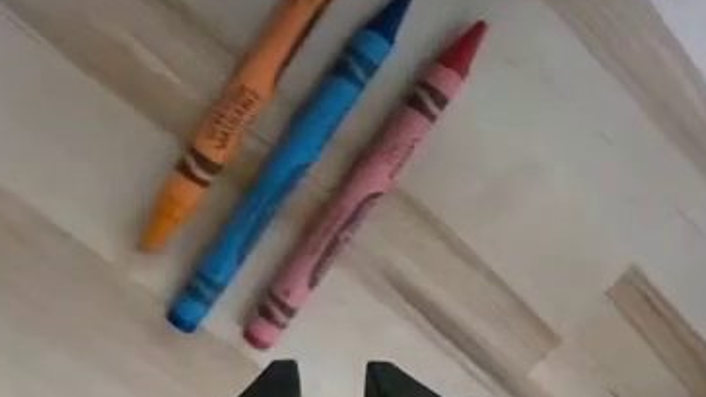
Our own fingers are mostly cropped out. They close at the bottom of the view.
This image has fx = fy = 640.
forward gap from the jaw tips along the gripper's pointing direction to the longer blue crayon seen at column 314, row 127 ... 5.2 cm
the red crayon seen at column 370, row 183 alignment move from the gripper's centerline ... Right 1.0 cm, up 2.6 cm
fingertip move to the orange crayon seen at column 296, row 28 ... Left 0.8 cm, up 6.0 cm, forward 5.0 cm
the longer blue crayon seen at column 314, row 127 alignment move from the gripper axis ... Left 0.4 cm, up 3.9 cm
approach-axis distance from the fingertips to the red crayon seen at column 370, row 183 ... 5.5 cm
